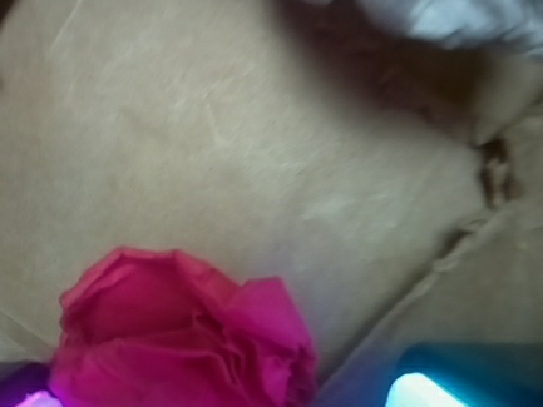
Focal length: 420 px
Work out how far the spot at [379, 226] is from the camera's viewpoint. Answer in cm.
8.7 cm or so.
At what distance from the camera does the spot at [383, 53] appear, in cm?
Looks like 8.7 cm.
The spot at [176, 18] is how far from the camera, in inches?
3.4 in from the camera.
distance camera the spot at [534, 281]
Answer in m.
Approximately 0.088 m.
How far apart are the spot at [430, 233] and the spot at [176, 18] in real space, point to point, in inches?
About 2.7 in apart.
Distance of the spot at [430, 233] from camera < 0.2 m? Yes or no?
Yes
